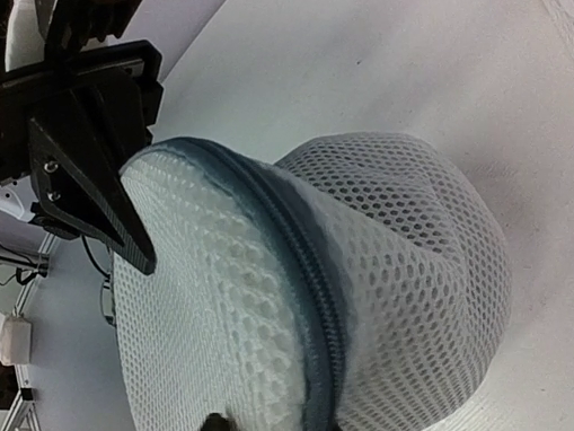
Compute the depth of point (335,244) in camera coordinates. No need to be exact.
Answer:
Point (335,244) sits about 0.08 m away.
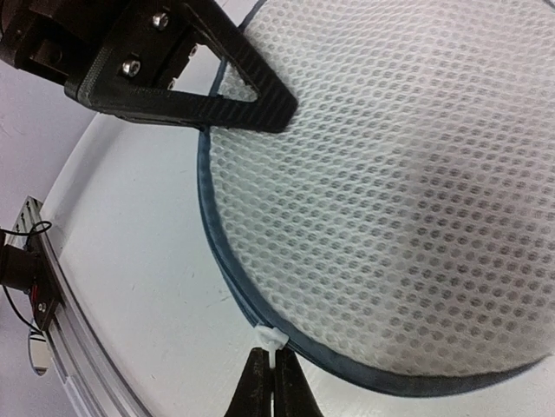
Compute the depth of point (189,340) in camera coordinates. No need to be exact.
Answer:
Point (189,340) sits about 0.23 m away.
